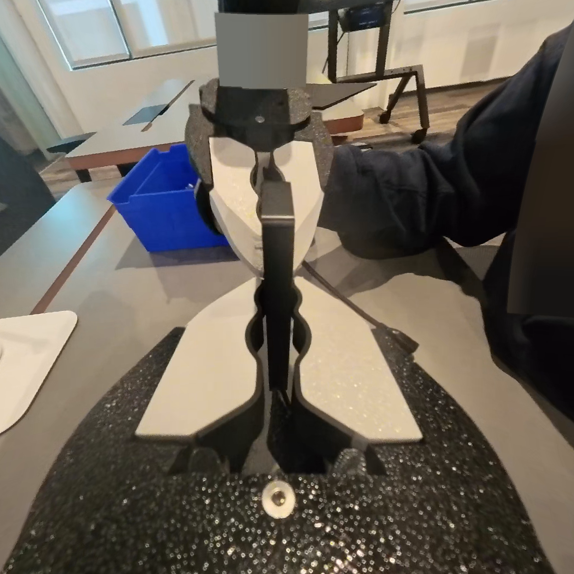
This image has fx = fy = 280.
For this photo, is point (398, 88) or point (438, 67) closer to the camera?
A. point (438, 67) B. point (398, 88)
B. point (398, 88)

For this photo, is point (120, 322) or point (421, 32) closer to the camera?
A. point (421, 32) B. point (120, 322)
B. point (120, 322)

For this photo, is point (72, 72) or point (179, 442) closer to the camera?
A. point (179, 442) B. point (72, 72)
A. point (179, 442)

is point (436, 60) closer than 2 m to the camera
A. No B. Yes
A. No

How far off is point (421, 32) from point (72, 72)?
A. 1.27 m B. 2.22 m C. 0.73 m D. 3.89 m
D. 3.89 m

